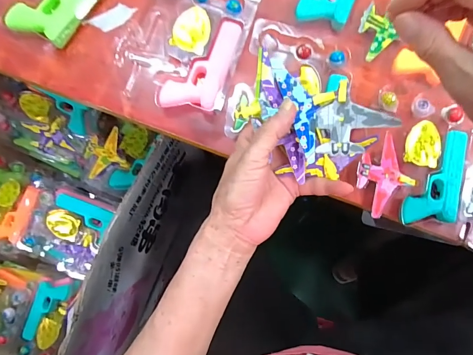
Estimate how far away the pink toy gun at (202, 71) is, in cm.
36.6
